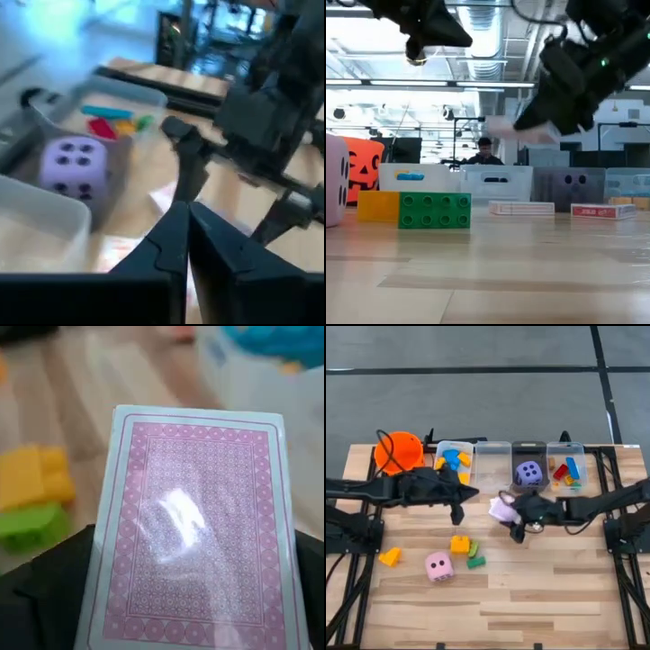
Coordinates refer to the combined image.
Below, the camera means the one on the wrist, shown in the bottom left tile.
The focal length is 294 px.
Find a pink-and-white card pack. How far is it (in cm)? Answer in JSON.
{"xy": [191, 526], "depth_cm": 9.5}
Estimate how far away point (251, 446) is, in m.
0.11
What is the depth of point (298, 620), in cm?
8.3
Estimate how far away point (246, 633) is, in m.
0.08
